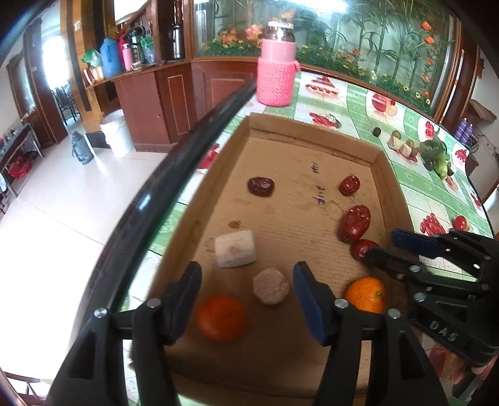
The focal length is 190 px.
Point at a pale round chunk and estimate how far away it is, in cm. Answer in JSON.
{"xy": [271, 286], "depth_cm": 12.7}
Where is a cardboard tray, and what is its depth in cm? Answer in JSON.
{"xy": [383, 174], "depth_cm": 20.4}
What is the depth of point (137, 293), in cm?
13.3
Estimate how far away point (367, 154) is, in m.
0.225
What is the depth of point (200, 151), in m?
0.236
